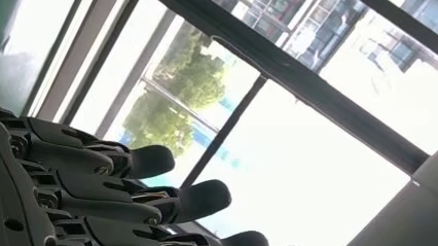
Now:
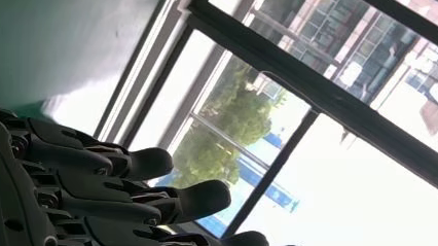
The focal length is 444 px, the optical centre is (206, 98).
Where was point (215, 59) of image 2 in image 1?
[167, 23]
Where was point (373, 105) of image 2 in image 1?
[321, 73]
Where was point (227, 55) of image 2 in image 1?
[179, 19]
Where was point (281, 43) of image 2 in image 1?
[235, 9]
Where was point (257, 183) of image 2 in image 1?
[208, 145]
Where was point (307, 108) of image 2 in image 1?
[258, 74]
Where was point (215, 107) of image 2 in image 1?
[170, 71]
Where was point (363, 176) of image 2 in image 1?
[309, 140]
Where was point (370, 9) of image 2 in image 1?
out of view
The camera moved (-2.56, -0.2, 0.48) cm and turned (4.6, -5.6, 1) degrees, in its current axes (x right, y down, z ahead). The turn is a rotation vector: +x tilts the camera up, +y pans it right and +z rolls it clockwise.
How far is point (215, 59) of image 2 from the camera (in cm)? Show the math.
Same point in image 1: (167, 23)
Lens distortion: small
With the camera's turn undone = (167, 23) rotated by (-4.6, 5.6, -1) degrees = (210, 60)
Disparity in x = 210 - 215 = -5 px, too small to triangulate
Estimated depth ~ 294.6 cm
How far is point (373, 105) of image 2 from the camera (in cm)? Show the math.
Same point in image 1: (321, 73)
Lens distortion: small
With the camera's turn undone = (321, 73) rotated by (-4.6, 5.6, -1) degrees = (368, 106)
Disparity in x = 368 - 373 = -5 px, too small to triangulate
Estimated depth ~ 260.5 cm
